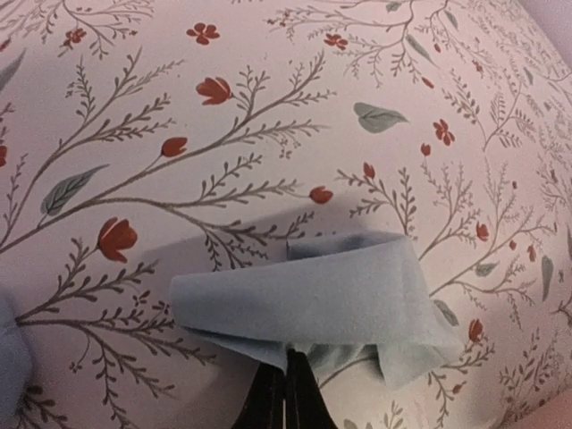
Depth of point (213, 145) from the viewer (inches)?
4.6 inches.
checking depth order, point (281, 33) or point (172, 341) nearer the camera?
Point (172, 341).
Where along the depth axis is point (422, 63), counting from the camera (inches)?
6.8 inches.
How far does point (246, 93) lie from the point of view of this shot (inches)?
5.0 inches.
